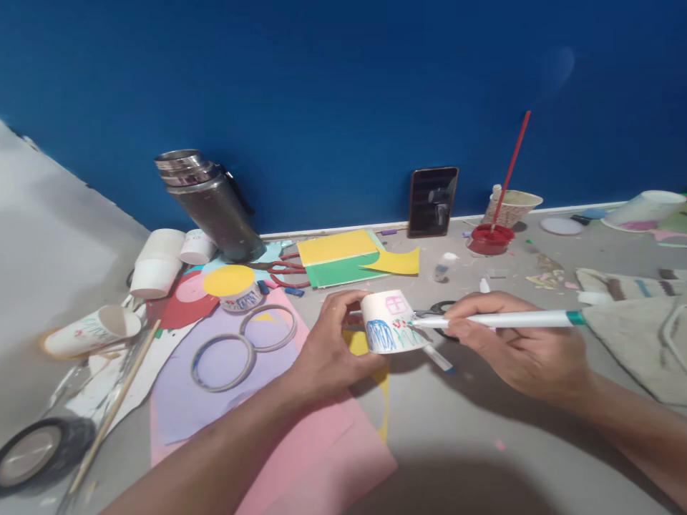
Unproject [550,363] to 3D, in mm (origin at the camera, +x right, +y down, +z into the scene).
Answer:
(140, 96, 162)

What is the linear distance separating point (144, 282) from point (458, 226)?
0.608 m

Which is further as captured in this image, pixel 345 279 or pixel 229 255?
pixel 229 255

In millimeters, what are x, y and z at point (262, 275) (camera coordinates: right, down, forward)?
(-149, 44, 404)

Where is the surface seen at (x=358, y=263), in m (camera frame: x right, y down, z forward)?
(0.025, 0.015, 0.406)

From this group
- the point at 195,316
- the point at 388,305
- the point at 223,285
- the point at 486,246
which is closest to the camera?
the point at 388,305

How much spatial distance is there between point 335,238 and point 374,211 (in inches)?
5.28

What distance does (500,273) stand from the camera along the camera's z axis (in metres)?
0.378

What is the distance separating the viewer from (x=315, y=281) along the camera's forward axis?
0.379 m

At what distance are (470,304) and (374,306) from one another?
0.095 meters

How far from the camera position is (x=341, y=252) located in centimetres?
42.7

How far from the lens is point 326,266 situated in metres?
0.402

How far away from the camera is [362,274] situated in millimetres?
390

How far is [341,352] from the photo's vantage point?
220mm

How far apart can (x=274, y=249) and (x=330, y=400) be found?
33.7cm

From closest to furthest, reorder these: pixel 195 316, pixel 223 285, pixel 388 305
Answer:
pixel 388 305, pixel 223 285, pixel 195 316

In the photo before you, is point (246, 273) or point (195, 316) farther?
point (195, 316)

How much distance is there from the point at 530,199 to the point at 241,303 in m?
0.551

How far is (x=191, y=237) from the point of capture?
1.392ft

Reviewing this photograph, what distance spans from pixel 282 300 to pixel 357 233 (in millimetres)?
235

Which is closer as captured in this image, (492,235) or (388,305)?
(388,305)

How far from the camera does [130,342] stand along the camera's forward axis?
0.323 m

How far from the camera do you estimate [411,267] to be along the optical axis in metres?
0.406
